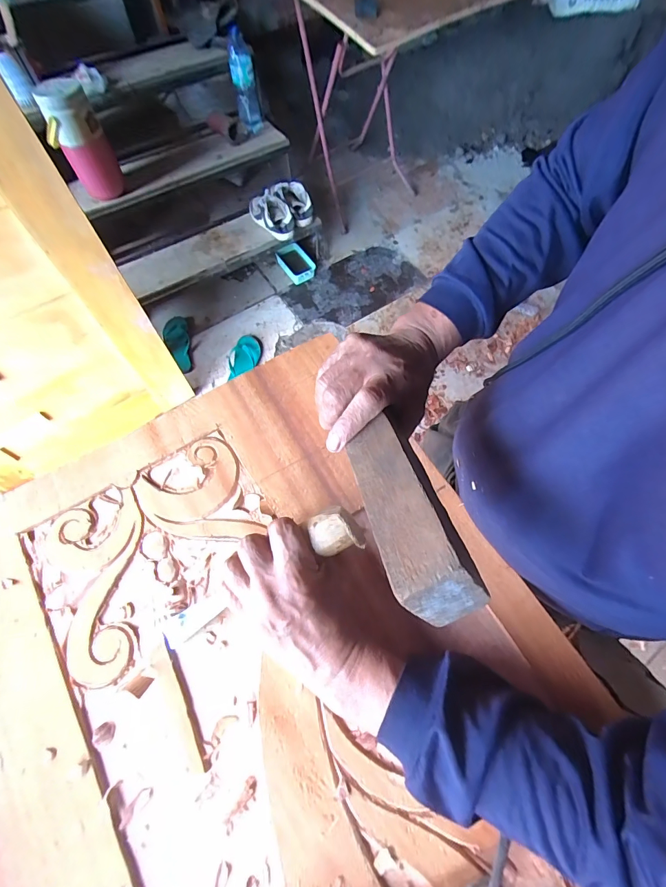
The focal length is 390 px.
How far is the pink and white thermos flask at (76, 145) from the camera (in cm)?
111.3
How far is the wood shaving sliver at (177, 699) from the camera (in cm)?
34.4
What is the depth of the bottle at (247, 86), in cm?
132.5
